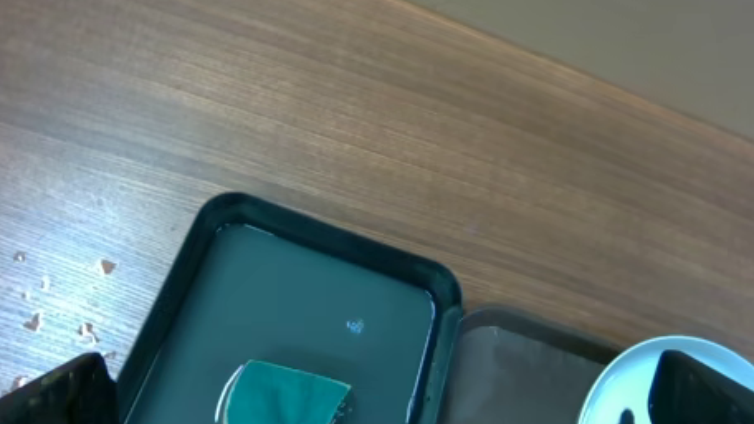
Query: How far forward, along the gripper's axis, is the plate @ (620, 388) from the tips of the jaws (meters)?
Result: About 0.207 meters along the axis.
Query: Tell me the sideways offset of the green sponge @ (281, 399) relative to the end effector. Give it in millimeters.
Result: That's 62 millimeters left.
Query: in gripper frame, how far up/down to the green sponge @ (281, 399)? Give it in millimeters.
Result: Go 185 millimeters down.
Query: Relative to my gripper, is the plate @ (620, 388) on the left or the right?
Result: Right, as far as I can tell.
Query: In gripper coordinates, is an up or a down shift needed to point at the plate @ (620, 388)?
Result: It's down in the gripper's frame.
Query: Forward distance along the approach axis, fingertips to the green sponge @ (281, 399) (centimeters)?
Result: Close to 16.5 centimeters.
